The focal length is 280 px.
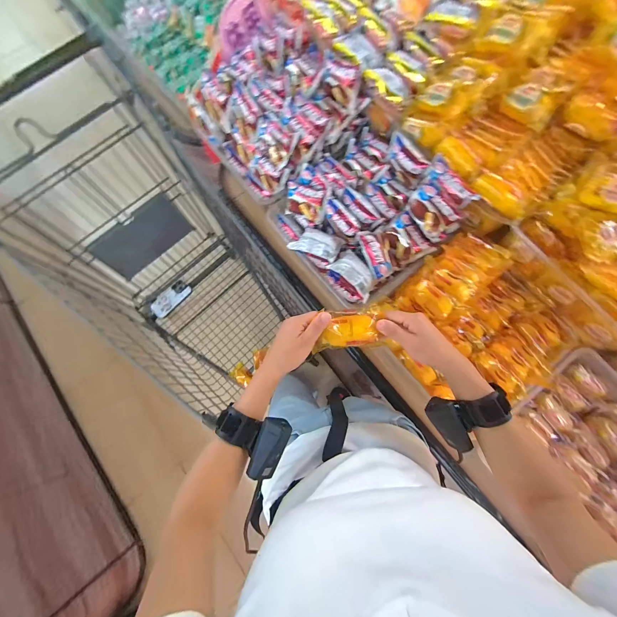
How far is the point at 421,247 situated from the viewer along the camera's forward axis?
1.806 feet

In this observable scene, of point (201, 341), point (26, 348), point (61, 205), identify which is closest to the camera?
point (61, 205)

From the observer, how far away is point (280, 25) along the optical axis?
0.618 meters

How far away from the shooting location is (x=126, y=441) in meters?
1.202

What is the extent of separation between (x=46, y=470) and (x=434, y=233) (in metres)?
1.503

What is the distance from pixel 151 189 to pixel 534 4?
900 mm

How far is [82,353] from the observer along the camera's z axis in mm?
1233

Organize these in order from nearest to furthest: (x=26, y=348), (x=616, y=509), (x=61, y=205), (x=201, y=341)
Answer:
(x=616, y=509) < (x=61, y=205) < (x=201, y=341) < (x=26, y=348)

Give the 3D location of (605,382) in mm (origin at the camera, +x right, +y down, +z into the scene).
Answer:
(543, 135, 504)

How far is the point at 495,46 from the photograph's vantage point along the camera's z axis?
0.443 metres

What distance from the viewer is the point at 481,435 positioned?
0.355 m

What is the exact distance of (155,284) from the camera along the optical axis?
96.4 cm

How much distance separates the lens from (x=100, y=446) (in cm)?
118.3

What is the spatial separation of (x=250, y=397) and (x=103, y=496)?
123.7 cm

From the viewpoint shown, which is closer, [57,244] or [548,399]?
[548,399]

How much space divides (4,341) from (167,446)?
2.818 ft

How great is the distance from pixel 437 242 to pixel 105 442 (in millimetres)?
1483

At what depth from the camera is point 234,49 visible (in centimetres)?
61.5

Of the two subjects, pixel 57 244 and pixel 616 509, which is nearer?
pixel 616 509

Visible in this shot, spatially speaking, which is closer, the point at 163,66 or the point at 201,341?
the point at 163,66

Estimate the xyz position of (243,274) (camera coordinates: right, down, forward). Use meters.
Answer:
(-0.242, -0.127, 1.030)

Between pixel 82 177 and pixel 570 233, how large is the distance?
1036 mm

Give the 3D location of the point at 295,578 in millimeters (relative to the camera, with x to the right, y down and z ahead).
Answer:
(-9, 190, 194)
